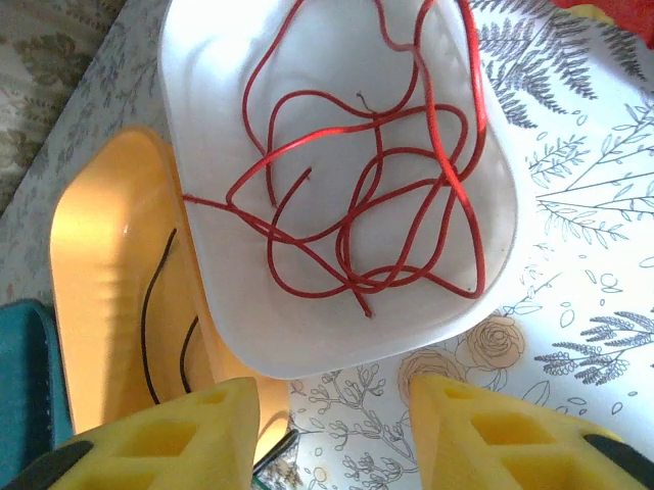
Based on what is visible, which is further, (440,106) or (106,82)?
(106,82)

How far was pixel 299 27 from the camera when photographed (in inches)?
10.51

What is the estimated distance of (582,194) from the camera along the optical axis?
17.7 cm

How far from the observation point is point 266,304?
0.761 feet

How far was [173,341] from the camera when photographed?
323mm

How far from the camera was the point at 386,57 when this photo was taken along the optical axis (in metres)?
0.229

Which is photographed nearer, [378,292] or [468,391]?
[468,391]

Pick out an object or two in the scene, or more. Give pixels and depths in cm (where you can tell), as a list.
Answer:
- yellow bin (93, 256): 33.5 cm
- white bin (205, 61): 26.7 cm
- red cable (433, 131)

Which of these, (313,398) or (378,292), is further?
(313,398)

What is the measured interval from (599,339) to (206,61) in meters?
0.276

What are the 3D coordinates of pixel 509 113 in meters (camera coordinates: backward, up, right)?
(-0.196, 0.065, 0.089)

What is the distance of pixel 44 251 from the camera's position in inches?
18.42

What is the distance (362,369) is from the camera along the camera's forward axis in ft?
0.764

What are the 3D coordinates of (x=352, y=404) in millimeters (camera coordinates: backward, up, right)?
(-236, -95, 13)

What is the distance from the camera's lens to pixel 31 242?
0.489 meters

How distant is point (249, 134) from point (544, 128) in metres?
0.184

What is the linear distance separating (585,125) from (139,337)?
0.346 meters

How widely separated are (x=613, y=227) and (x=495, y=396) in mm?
135
